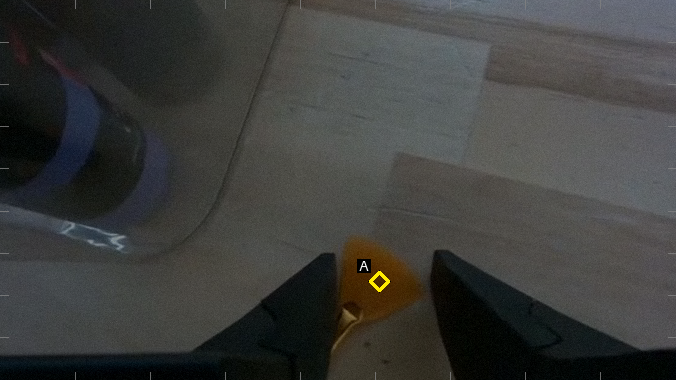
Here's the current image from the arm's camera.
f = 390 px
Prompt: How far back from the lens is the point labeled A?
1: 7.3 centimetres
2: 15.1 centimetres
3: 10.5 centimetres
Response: 3

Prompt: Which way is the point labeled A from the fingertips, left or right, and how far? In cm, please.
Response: 0.5 centimetres to the left

